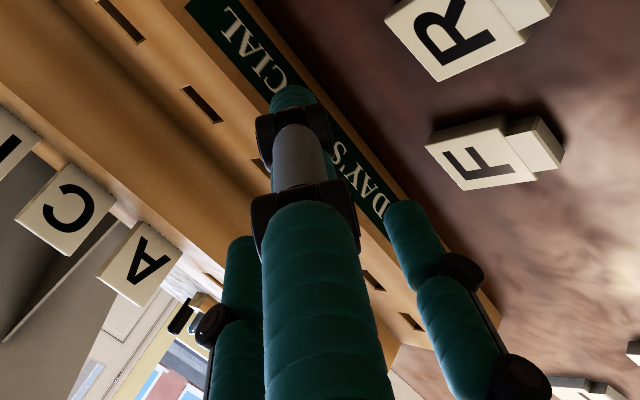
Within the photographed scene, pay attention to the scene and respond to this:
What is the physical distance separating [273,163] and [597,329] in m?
0.312

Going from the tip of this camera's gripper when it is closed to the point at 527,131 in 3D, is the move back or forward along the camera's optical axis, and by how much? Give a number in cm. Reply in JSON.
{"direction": "forward", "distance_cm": 4.1}

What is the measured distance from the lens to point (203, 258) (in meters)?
0.333

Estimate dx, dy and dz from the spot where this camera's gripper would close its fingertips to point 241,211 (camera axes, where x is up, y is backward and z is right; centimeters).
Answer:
(-0.3, -16.2, -5.2)

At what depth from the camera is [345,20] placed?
0.759ft

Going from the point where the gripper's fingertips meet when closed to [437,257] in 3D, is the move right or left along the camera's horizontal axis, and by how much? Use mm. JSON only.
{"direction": "right", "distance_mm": 37}

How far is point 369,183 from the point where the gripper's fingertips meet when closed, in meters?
0.130

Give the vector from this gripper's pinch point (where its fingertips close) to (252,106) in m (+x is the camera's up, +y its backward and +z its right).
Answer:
(0.051, -0.075, -0.033)

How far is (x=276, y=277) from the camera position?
2.90 inches

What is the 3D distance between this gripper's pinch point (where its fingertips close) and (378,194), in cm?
13.5

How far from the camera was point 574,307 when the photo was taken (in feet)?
1.089

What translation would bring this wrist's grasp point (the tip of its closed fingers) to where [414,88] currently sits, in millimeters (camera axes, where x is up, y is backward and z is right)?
(58, -68, 45)

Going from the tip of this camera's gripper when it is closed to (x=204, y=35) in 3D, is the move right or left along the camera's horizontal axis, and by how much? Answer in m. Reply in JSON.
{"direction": "left", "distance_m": 0.052}

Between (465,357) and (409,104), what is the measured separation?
154mm

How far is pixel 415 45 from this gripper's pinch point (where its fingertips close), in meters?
0.086

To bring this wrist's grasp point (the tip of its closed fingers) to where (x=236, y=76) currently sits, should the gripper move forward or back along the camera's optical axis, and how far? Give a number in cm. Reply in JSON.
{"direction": "forward", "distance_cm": 6.8}

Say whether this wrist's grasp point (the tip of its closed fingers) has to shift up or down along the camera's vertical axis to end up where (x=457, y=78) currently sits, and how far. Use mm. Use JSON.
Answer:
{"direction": "up", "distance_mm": 59}

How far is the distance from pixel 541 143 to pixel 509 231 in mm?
93

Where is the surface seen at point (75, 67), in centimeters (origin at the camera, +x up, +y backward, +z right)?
(7.1, -27.2, -13.0)

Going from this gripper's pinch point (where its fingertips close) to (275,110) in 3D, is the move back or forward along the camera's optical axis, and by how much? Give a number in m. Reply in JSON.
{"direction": "back", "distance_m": 0.025}
